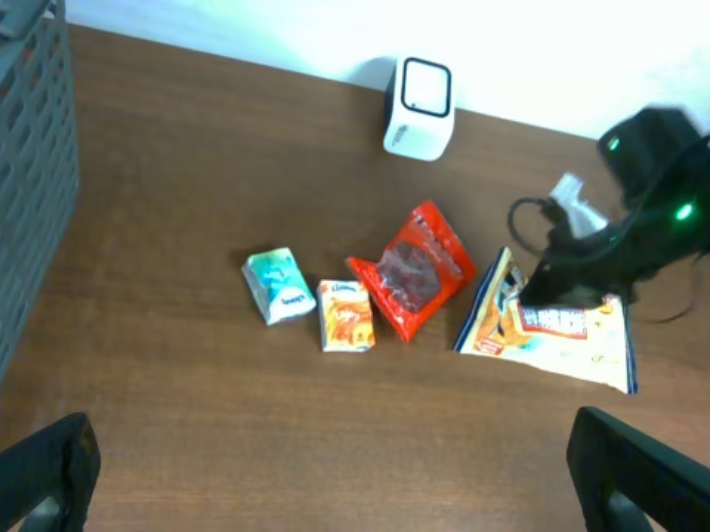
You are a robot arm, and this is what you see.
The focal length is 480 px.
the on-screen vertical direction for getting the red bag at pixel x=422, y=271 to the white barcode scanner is up
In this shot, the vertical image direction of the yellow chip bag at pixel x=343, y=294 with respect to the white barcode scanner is down.
